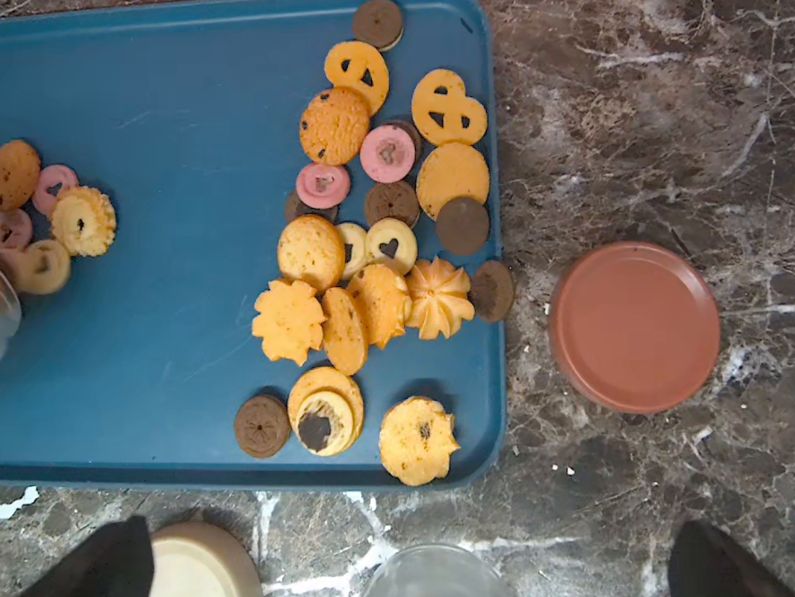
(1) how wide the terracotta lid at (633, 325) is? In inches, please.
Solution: around 3.3 in
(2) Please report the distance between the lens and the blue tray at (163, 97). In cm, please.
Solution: around 35.5 cm
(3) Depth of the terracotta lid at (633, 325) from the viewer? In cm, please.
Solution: around 28.3 cm
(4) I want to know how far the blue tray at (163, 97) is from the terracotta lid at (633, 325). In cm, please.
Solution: around 30.6 cm
